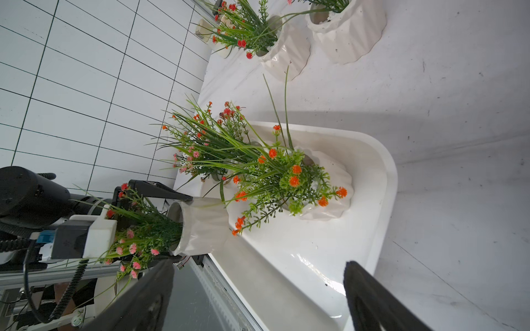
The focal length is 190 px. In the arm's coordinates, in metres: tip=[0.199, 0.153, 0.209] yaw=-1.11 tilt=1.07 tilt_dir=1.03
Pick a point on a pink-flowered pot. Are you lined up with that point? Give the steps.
Pink-flowered pot: pixel (200, 226)
Spot straight below the gripper: (371, 256)
Gap right in the image ≈ -0.204 m
Gap up in the image ≈ 0.034 m
Image right, in the arm's axes = (cos(yaw), sin(yaw)) = (cos(-1.11), sin(-1.11)) = (0.445, -0.896)
Image up, in the arm's axes = (-sin(yaw), cos(yaw)) = (0.896, 0.445)
Move = gap right × image right + gap up × image up = -0.204 × (0.445, -0.896) + 0.034 × (0.896, 0.445) = (-0.060, 0.198) m
Goal = tip + move = (0.199, 0.153) + (-0.060, 0.198) = (0.139, 0.351) m
Distance to move = √((-0.060)² + 0.198²) = 0.207 m
Lined up (within 0.02 m)? 0.207 ≥ 0.02, so no
